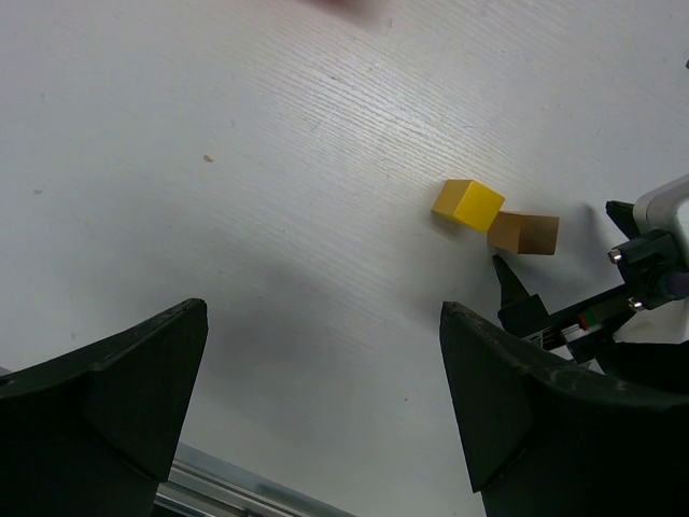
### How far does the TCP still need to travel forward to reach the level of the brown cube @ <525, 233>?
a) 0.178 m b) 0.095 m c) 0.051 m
b

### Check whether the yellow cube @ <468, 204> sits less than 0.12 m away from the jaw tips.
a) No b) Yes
a

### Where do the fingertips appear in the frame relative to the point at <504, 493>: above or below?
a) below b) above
b

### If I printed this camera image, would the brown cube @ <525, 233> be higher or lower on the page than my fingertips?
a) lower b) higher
b

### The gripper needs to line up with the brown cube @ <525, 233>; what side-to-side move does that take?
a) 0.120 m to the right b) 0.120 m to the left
a

